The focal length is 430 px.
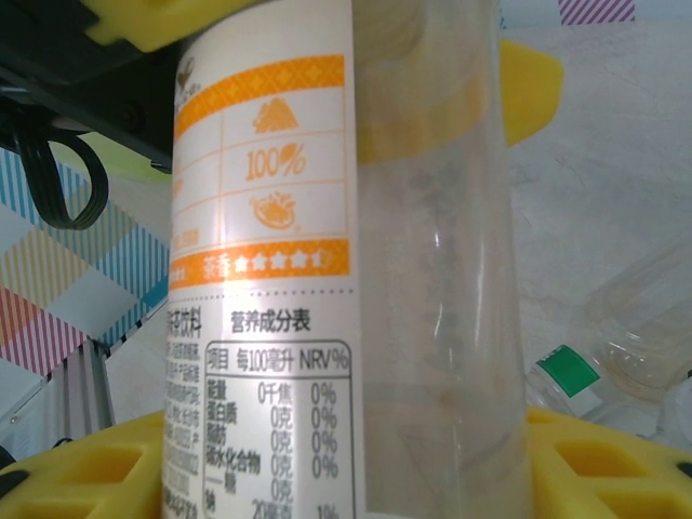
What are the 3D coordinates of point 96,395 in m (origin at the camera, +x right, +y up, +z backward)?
(-0.303, -0.166, -0.522)

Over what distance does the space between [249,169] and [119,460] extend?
0.177ft

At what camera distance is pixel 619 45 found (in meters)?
0.44

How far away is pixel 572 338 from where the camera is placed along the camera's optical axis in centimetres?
27.8

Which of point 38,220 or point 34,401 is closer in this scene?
point 38,220

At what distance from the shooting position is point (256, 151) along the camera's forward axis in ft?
0.17

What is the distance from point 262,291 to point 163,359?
19.83 inches

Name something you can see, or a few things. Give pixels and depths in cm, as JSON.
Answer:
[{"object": "orange-labelled bottle", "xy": [270, 270], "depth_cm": 5.0}]

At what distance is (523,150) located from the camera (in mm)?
412

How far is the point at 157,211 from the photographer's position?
380 millimetres

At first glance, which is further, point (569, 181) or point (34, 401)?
point (34, 401)

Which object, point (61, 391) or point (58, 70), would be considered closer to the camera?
point (58, 70)

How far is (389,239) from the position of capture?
0.05 metres

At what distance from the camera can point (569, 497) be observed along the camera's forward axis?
5.6cm

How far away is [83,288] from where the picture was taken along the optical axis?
0.60 meters

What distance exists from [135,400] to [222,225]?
503 mm

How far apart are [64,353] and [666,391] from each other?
2.331 ft

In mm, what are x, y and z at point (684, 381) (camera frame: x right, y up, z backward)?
(189, -66, -232)
